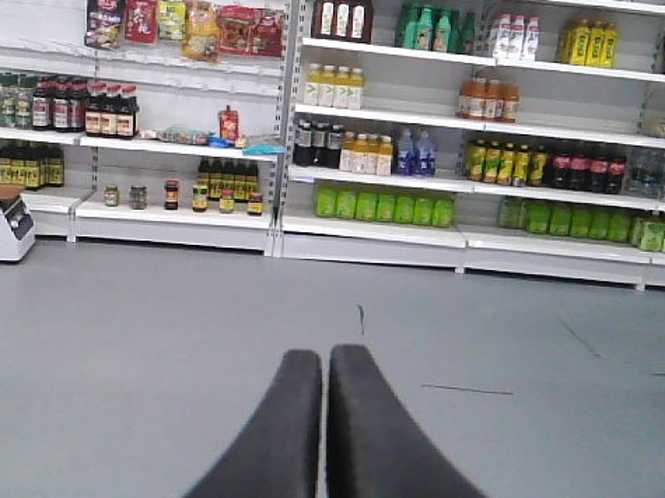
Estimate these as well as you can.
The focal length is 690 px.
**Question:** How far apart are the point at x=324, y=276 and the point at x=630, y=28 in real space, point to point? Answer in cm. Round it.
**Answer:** ~193 cm

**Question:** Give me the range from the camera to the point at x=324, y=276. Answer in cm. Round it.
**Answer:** ~304 cm

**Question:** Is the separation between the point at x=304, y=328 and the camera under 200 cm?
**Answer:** no

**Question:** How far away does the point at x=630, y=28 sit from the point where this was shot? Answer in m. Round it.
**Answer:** ~3.37 m

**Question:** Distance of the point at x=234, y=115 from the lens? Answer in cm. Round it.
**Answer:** ~336 cm

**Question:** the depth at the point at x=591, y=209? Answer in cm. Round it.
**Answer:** ~349 cm

